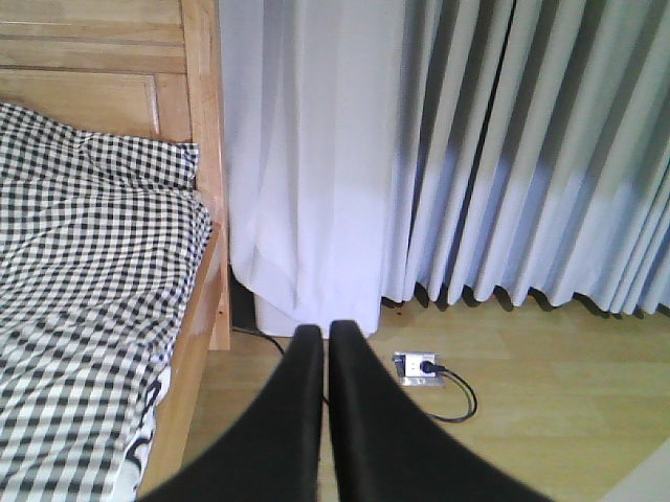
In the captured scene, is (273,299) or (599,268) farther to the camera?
(599,268)

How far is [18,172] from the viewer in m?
0.95

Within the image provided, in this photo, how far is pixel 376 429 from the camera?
0.07m

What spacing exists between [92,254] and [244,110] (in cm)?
51.5

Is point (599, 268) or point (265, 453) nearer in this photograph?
point (265, 453)

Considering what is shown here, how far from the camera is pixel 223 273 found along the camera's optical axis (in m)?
1.28

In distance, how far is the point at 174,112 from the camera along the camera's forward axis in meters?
1.10

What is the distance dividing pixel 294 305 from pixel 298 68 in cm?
59.4

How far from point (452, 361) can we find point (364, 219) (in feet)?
1.62

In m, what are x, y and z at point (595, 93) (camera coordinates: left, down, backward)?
(-0.678, -0.341, -1.306)

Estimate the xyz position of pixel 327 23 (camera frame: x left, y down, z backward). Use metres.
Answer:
(-0.008, -0.445, -1.122)

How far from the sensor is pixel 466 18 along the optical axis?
1.21 meters

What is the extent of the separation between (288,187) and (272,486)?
1209 mm

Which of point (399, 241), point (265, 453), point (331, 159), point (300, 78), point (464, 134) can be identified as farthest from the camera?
point (399, 241)

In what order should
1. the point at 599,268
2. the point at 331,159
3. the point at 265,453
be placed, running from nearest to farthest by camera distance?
the point at 265,453 → the point at 331,159 → the point at 599,268

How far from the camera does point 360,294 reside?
54.77 inches

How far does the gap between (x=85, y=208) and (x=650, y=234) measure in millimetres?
1480

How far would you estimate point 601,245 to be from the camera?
158.2 cm

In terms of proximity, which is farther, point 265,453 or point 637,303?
point 637,303

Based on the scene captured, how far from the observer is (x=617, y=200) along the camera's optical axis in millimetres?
1500

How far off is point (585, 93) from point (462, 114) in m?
0.30

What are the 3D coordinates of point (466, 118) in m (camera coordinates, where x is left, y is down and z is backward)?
(-0.375, -0.292, -1.363)

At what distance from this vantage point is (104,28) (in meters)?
1.02
